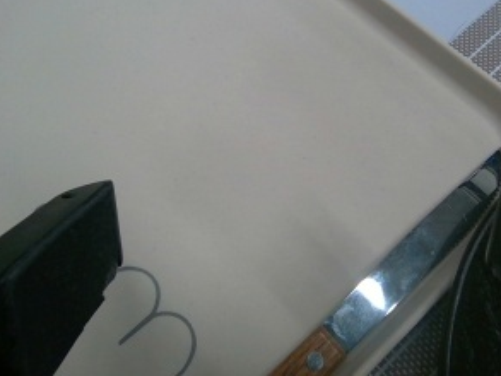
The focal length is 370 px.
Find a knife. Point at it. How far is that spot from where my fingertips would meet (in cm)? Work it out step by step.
Where the fingertips would meet: pixel (296, 199), depth ≈ 11.2 cm
Knife: pixel (423, 248), depth ≈ 14.2 cm
Ahead = object depth - fingertip depth = 14.2 - 11.2 = 3.0 cm
Right of the fingertips ≈ 5.1 cm
Down from the fingertips ≈ 2.1 cm
Distance = sqrt(ahead^2 + right^2 + down^2) = sqrt(3.0^2 + 5.1^2 + 2.1^2) = 6.3 cm
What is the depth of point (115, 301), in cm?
14.1
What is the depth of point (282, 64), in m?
0.179
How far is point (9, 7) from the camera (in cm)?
19.6
